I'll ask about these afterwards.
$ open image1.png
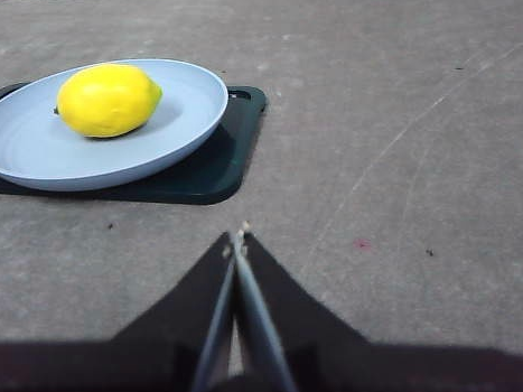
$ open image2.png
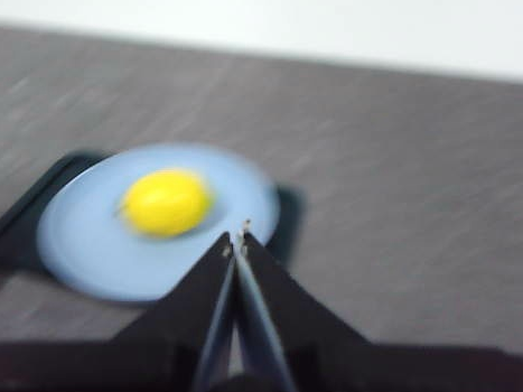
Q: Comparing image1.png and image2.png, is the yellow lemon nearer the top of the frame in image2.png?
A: No
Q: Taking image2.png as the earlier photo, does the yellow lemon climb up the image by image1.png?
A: Yes
